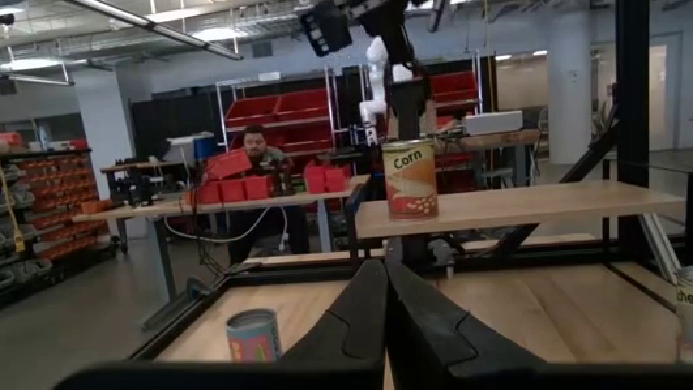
distance camera point x=666, y=145
A: 22.30 m B: 13.01 m C: 7.59 m D: 4.43 m
D
Tell me the distance between the camera and point x=339, y=288.
A: 0.74 m B: 0.40 m
A
depth of point x=217, y=217
A: 5.93 m B: 1.47 m C: 2.95 m D: 0.73 m
C
Report the point-to-point distance between point x=633, y=140 and point x=339, y=288.
A: 0.78 m B: 0.26 m C: 0.54 m D: 0.38 m
C
Now determine: point x=628, y=188 or point x=465, y=56, which is farther from the camera?
A: point x=465, y=56 B: point x=628, y=188
A
Find the distance between point x=633, y=140 and the camera.
A: 0.06 m B: 0.31 m C: 0.14 m D: 0.67 m
D
how about point x=136, y=90, is it farther than 2 m from the camera
A: Yes B: No
A
